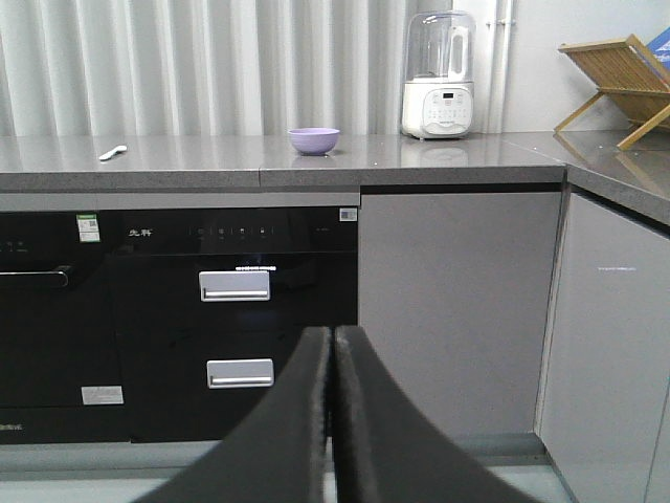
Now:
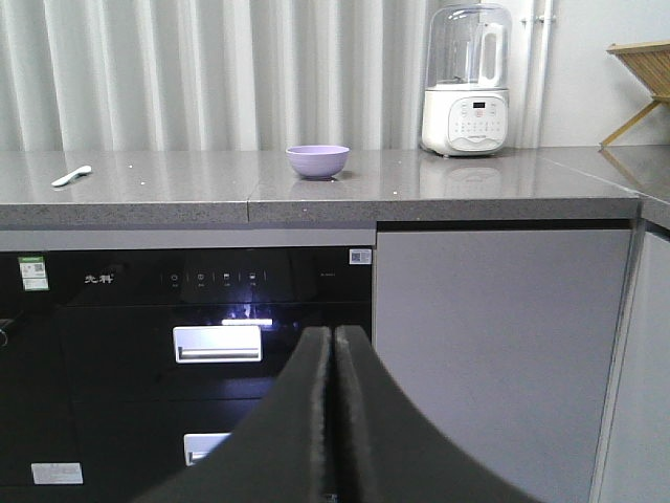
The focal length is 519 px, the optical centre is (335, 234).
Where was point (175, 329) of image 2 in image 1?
[200, 274]
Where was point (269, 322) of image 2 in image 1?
[274, 268]
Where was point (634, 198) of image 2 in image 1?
[561, 166]
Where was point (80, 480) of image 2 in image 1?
[121, 401]
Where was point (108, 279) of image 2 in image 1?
[147, 233]
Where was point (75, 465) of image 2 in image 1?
[118, 388]
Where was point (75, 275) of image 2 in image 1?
[121, 229]
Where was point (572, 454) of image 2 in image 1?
[520, 377]
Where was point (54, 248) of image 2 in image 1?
[105, 208]
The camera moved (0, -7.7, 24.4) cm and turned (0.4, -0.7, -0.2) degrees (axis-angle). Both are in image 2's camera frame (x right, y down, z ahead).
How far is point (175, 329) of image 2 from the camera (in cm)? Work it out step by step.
In image 1: (200, 274)
Lens distortion: small
Corrected for the turn = (200, 274) rotated by (-0.4, 0.7, 0.2) degrees = (207, 277)
Parallax in y = 277 - 329 = -52 px
Pixels from centre = 277 - 234 = 43 px
Depth = (focal length * move down - pixels from centre * move ahead) / parallax = (519 * (-7.7) - 43 * 24.4) / (-52) = (-3996.3 - 1049.2) / (-52) = -5045.5 / (-52) = 97.0 cm
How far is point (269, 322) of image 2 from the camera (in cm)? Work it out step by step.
In image 1: (274, 268)
Lens distortion: small
Corrected for the turn = (274, 268) rotated by (-0.4, 0.7, 0.2) degrees = (280, 271)
Parallax in y = 271 - 322 = -51 px
Pixels from centre = 271 - 234 = 37 px
Depth = (focal length * move down - pixels from centre * move ahead) / parallax = (519 * (-7.7) - 37 * 24.4) / (-51) = (-3996.3 - 902.8) / (-51) = -4899.1 / (-51) = 96.1 cm
